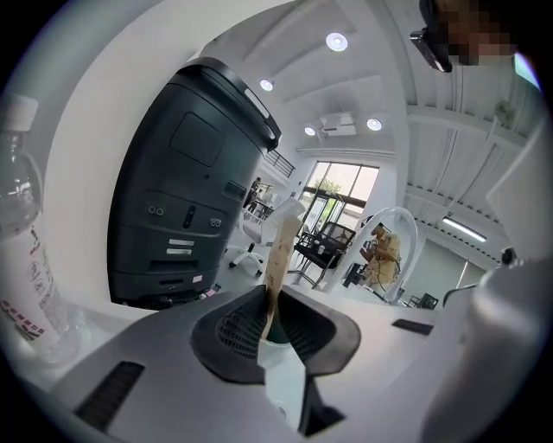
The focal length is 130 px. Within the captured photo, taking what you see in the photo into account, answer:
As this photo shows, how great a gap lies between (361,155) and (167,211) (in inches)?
247.90

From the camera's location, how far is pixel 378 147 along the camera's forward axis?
3656 millimetres

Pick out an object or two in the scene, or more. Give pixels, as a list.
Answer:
- tan toothbrush [282, 246]

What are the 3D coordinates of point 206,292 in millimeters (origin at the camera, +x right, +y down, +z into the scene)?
(-367, 391, 618)

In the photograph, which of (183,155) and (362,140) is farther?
(362,140)

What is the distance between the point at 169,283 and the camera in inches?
16.41

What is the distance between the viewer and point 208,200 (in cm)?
43.6

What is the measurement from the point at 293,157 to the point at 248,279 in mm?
6623

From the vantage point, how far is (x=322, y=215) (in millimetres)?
5453

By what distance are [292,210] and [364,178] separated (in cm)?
501.5

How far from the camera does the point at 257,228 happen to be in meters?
1.174

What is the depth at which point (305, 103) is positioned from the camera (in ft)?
13.288

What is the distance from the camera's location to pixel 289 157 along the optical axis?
246.13 inches

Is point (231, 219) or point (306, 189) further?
point (306, 189)

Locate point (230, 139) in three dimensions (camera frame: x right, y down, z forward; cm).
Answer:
(-15.0, -28.3, 39.5)

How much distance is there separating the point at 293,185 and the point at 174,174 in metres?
6.664

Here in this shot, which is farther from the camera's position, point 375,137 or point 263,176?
point 263,176

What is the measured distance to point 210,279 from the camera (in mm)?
598
